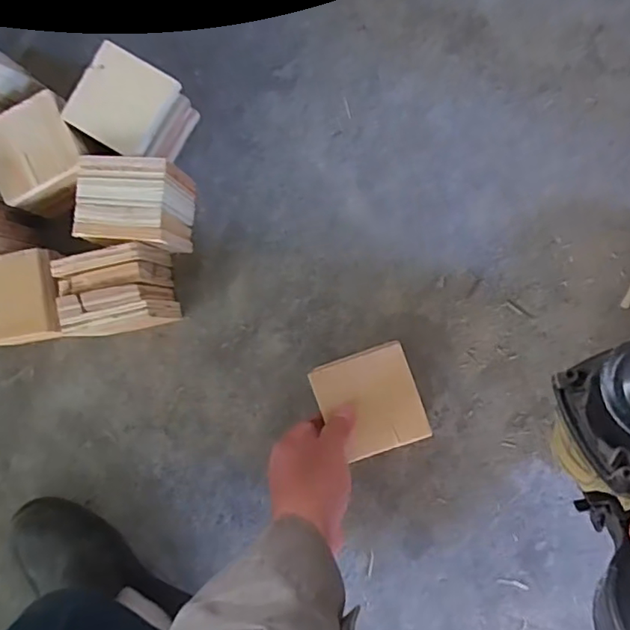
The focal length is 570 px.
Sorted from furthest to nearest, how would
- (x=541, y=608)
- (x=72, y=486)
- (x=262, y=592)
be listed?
1. (x=72, y=486)
2. (x=541, y=608)
3. (x=262, y=592)

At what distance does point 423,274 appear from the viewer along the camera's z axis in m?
0.60

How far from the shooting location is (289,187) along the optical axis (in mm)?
627

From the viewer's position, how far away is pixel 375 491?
23.53 inches

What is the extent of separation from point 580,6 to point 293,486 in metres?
0.56

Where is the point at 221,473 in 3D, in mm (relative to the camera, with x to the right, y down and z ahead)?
(-103, 175, 627)

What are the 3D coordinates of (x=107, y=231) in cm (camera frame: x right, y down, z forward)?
(-20.6, -8.3, 56.3)

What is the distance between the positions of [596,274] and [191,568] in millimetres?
536

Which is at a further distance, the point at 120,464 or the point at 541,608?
the point at 120,464

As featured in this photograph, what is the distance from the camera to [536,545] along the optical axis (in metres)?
0.58

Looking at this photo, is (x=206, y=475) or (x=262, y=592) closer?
(x=262, y=592)

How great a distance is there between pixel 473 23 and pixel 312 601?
58.1 centimetres

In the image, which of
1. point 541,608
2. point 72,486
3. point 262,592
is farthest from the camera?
point 72,486

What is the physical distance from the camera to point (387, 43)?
622mm

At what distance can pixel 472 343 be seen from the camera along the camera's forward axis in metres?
0.59

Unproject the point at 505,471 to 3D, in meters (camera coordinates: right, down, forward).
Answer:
(0.198, 0.163, 0.589)

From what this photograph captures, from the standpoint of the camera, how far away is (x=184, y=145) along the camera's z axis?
0.65m

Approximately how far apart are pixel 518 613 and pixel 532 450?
0.16m

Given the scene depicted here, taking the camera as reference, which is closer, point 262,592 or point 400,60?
point 262,592

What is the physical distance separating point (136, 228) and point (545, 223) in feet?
1.37

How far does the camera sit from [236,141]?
64.3 centimetres

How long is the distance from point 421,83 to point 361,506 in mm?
457

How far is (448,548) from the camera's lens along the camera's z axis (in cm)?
58.8
